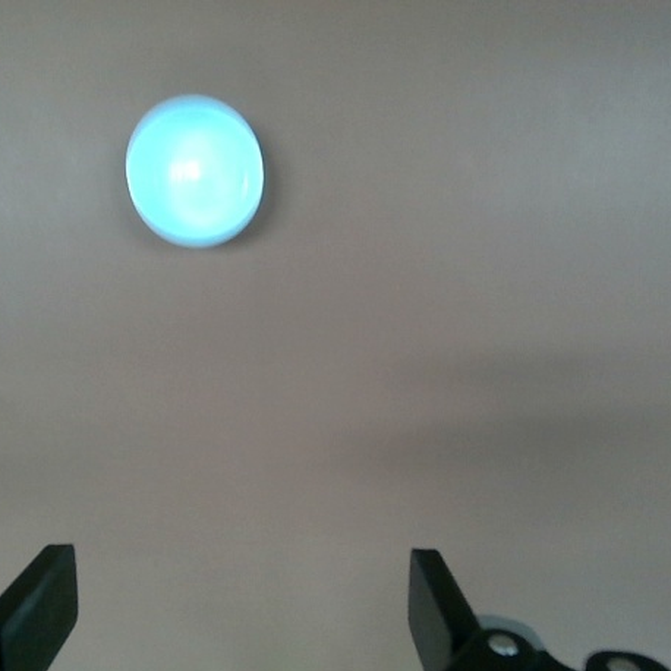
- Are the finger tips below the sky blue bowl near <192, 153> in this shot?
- Yes.
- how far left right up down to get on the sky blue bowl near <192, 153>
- Left: 3in, then up: 8in.
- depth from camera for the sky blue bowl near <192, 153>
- 20in.
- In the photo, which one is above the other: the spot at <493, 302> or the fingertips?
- The spot at <493, 302>.
